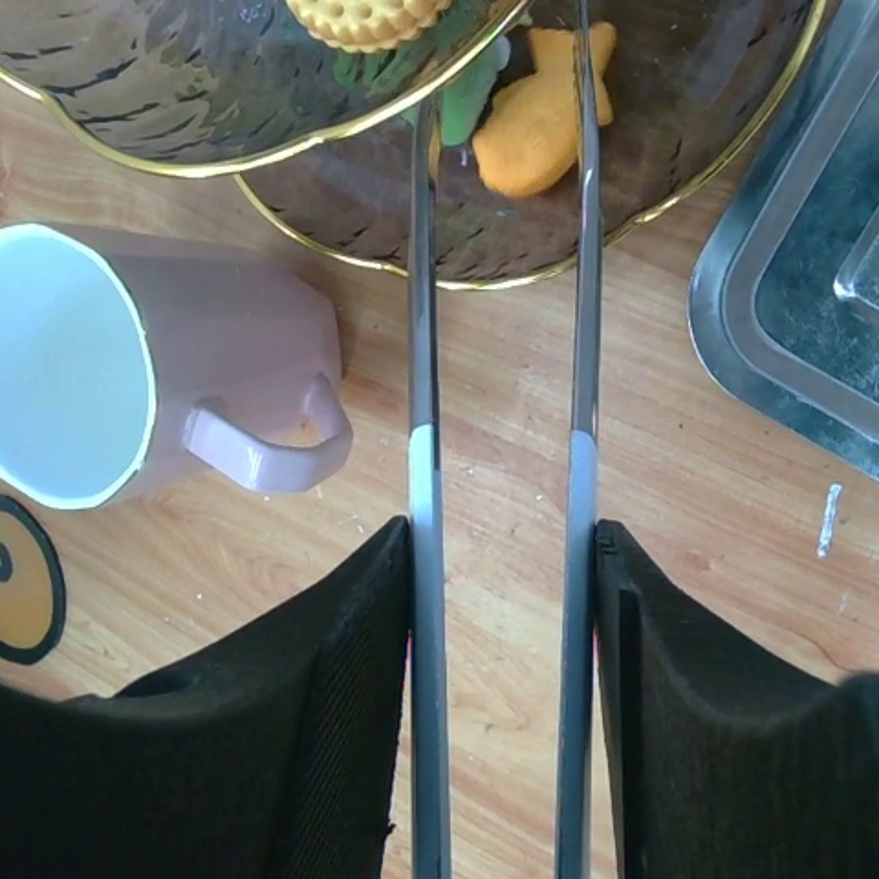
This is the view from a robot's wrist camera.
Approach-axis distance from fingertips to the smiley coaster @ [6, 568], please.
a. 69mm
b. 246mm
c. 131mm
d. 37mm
c.

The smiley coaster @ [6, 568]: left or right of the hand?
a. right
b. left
b.

